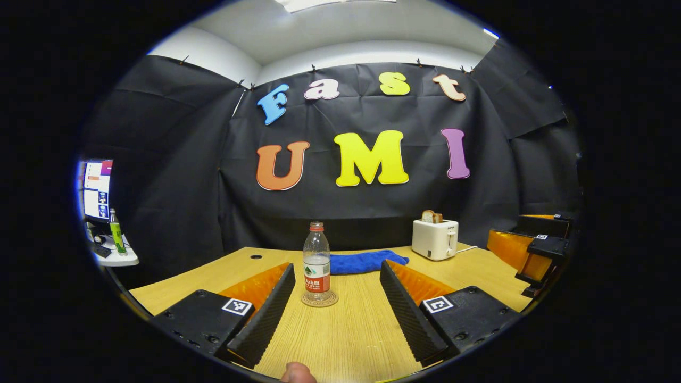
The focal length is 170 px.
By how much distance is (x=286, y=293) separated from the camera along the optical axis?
11.0cm

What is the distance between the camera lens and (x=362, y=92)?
2.693 ft

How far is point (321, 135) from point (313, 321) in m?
0.851

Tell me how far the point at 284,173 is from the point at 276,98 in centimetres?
65.7

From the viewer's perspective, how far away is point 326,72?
891 millimetres

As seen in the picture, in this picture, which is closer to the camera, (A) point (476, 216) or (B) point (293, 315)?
(B) point (293, 315)

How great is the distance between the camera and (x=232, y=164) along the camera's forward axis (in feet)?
2.731

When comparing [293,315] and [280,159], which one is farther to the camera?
[280,159]

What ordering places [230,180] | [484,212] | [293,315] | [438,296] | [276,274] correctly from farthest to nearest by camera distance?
[230,180]
[484,212]
[293,315]
[276,274]
[438,296]

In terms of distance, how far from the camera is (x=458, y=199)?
0.703 metres

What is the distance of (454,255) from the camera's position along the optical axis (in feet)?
1.570

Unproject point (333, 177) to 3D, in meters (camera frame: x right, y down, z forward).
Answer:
(-0.026, -0.100, 0.781)

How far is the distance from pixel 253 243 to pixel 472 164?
1259mm

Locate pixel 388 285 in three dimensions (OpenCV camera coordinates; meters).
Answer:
(0.040, 0.082, 0.117)

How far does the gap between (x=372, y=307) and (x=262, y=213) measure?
69.5cm

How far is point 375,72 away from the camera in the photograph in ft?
2.703

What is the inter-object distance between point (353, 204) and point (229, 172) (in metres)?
0.728

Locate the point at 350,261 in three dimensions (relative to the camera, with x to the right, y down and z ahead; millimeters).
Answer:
(40, 250, 538)

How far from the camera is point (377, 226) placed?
2.413 ft

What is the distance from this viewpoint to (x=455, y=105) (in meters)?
0.693

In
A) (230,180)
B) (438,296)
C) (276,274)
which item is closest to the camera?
(438,296)

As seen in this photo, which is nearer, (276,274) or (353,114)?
(276,274)

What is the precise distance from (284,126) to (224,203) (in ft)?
1.989
